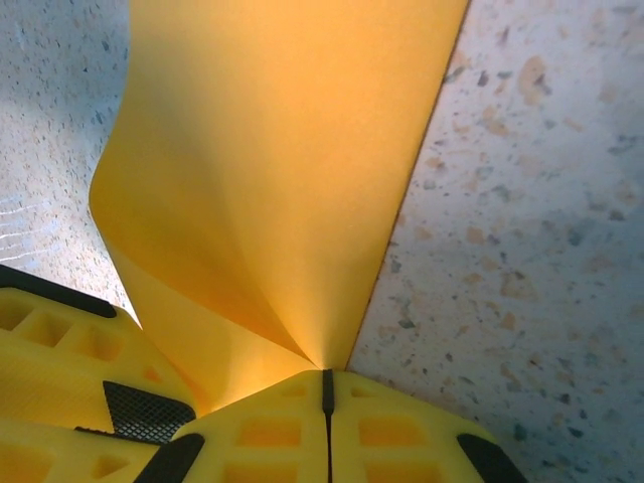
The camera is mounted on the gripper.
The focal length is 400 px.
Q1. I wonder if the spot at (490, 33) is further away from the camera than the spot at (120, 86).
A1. no

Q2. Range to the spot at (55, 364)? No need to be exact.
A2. 9 cm

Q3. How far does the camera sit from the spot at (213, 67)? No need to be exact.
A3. 9 cm

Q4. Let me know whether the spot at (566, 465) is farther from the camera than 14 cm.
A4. no

